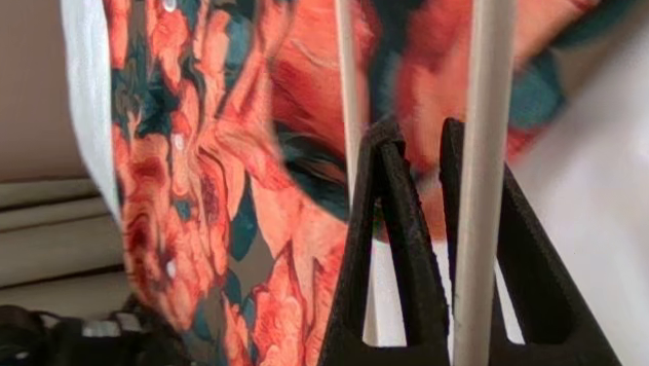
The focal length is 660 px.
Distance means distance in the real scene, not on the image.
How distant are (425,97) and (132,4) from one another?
1.439ft

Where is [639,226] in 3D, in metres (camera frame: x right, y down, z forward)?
(0.066, 0.009, 0.134)

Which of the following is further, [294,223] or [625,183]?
[294,223]

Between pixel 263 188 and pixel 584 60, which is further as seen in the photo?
pixel 263 188

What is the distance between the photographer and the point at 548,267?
0.091 meters

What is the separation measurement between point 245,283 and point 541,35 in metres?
0.252

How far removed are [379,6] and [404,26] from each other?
0.012 m

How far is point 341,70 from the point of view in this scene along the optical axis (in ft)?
0.693

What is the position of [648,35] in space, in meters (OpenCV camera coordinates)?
(0.064, -0.029, 0.125)

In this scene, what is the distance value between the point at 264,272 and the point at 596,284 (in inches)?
8.51

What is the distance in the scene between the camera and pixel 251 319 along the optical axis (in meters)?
0.350

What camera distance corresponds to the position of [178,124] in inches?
18.83

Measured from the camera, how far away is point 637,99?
12.9cm

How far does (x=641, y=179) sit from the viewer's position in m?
0.131

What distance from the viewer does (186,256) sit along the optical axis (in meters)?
0.503

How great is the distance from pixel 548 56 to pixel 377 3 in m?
0.066

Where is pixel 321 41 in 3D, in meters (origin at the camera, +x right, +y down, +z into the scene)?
(-0.001, -0.047, 0.221)

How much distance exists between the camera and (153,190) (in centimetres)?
57.6

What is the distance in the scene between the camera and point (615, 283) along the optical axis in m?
0.141

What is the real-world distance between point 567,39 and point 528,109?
0.021 metres
